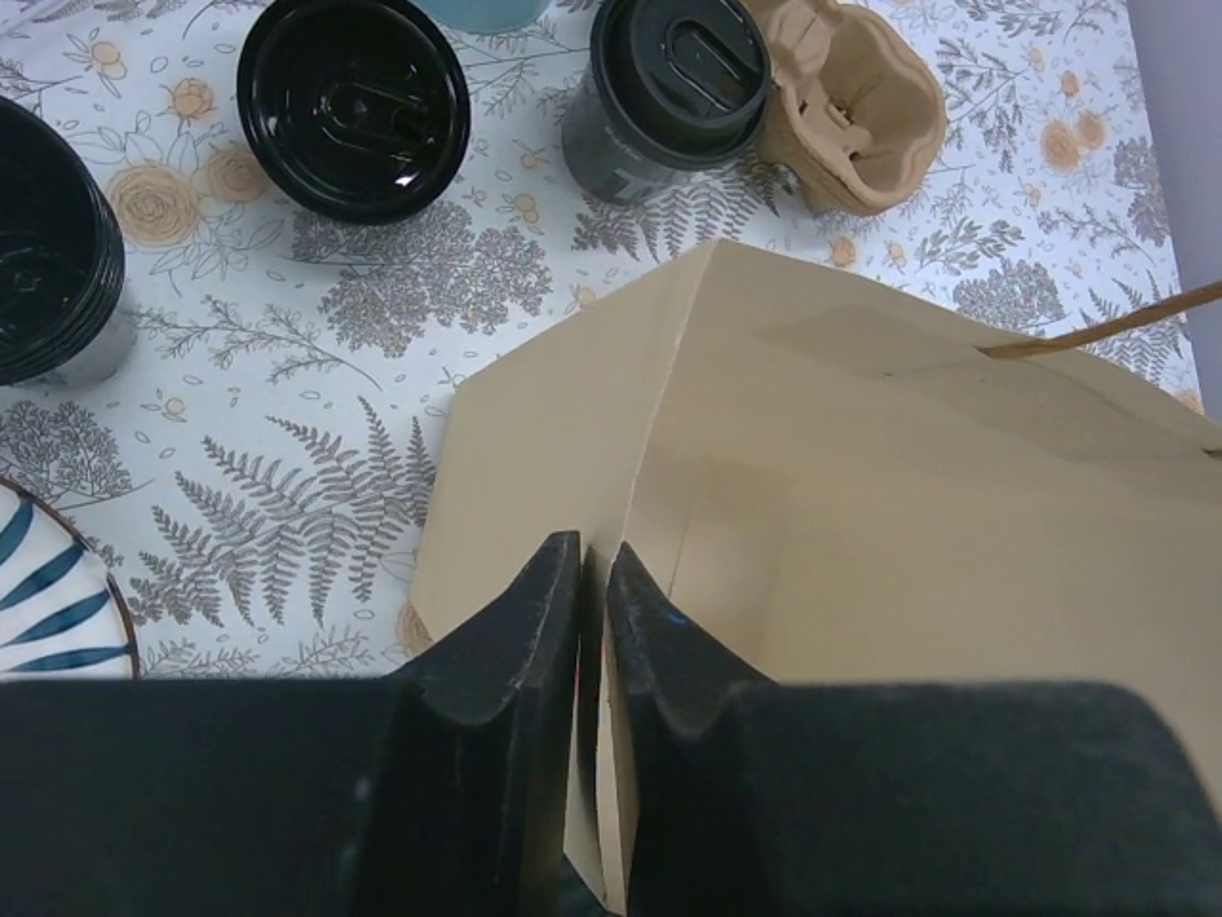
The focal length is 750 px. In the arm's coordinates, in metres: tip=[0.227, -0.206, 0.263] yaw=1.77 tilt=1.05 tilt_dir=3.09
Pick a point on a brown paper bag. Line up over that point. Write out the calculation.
Brown paper bag: pixel (961, 562)
Going straight down, the gripper lands at: (589, 556)
Error right in the picture: about 0.194 m
Error up in the picture: about -0.001 m
Picture right, in the arm's axes = (cos(yaw), sin(yaw)) = (cos(1.77), sin(1.77)) = (-0.198, 0.980)
Picture up, in the arm's axes = (-sin(yaw), cos(yaw)) = (-0.980, -0.198)
Move = error right * picture right + error up * picture up = 0.194 * (-0.198, 0.980) + (-0.001) * (-0.980, -0.198) = (-0.037, 0.190) m
Goal = tip + move = (0.227, -0.206) + (-0.037, 0.190) = (0.190, -0.016) m
Length of the move = sqrt((-0.037)^2 + 0.190^2) = 0.194 m
Lined up before moving (within 0.02 m)? 0.194 >= 0.02, so no
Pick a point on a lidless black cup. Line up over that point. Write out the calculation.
Lidless black cup: pixel (65, 323)
Going straight down, the gripper lands at: (589, 556)
Error right in the picture: about -0.121 m
Error up in the picture: about 0.070 m
Picture right, in the arm's axes = (cos(yaw), sin(yaw)) = (cos(1.77), sin(1.77)) = (-0.198, 0.980)
Picture up, in the arm's axes = (-sin(yaw), cos(yaw)) = (-0.980, -0.198)
Move = error right * picture right + error up * picture up = -0.121 * (-0.198, 0.980) + 0.070 * (-0.980, -0.198) = (-0.045, -0.132) m
Goal = tip + move = (0.227, -0.206) + (-0.045, -0.132) = (0.182, -0.338) m
Length of the move = sqrt((-0.045)^2 + (-0.132)^2) = 0.139 m
Lined up before moving (within 0.02 m)? 0.139 >= 0.02, so no
